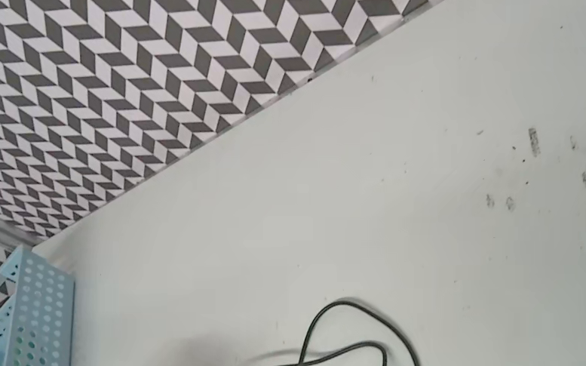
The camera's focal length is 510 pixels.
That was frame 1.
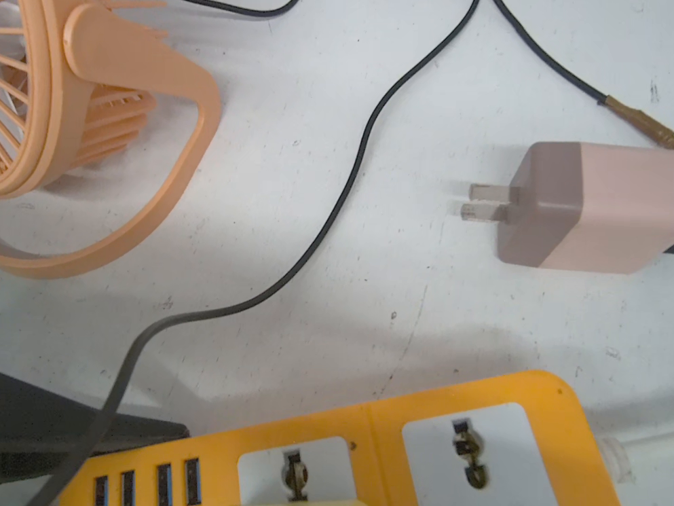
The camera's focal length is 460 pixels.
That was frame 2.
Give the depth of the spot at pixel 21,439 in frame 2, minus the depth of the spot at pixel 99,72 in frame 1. -404 mm.
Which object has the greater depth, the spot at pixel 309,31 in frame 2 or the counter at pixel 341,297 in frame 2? The spot at pixel 309,31 in frame 2.
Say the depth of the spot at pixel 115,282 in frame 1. 544 mm.
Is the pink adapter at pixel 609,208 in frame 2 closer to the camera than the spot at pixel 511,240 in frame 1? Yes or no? Yes.
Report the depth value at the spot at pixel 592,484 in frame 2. 133 mm.
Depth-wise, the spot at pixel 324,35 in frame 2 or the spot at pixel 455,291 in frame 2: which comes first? The spot at pixel 455,291 in frame 2.
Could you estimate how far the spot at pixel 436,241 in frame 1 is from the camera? 332 mm.
